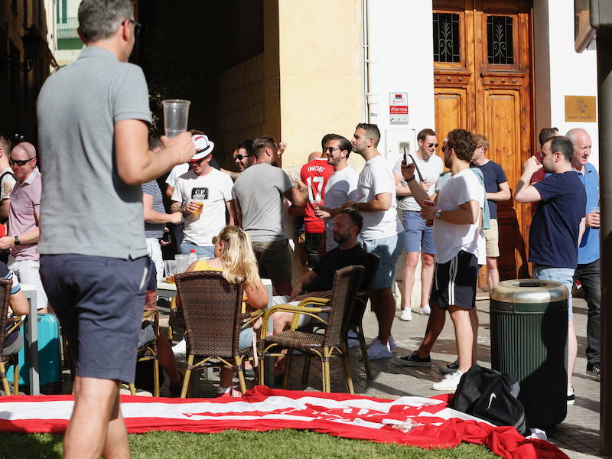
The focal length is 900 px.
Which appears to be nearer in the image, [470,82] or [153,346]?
[153,346]

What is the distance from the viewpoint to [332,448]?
5.26m

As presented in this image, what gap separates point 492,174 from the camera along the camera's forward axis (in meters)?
11.3

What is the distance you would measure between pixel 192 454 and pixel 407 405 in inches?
65.0

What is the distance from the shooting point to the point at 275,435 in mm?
5507

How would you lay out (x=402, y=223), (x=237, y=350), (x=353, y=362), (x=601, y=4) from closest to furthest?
1. (x=601, y=4)
2. (x=237, y=350)
3. (x=353, y=362)
4. (x=402, y=223)

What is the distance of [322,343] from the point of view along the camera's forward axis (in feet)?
21.5

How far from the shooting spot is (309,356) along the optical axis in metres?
6.89

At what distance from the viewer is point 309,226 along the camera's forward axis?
10337 mm

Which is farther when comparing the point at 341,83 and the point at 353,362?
the point at 341,83

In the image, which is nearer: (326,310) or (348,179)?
(326,310)

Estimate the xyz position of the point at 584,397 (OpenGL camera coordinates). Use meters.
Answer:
(2.10, -1.27, -6.73)

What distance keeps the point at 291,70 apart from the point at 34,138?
684 inches

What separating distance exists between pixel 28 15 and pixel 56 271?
81.7 ft

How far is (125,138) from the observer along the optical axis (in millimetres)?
3380

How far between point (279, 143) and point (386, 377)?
468 cm

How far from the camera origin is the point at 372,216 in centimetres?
867

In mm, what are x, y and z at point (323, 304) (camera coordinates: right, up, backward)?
(142, -591, -7088)

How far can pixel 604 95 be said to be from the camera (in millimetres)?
5165

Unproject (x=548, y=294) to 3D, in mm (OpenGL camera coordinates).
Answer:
(1586, -424, -5843)

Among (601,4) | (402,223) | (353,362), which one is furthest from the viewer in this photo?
(402,223)

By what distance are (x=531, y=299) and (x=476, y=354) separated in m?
1.61

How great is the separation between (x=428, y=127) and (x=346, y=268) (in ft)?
19.0
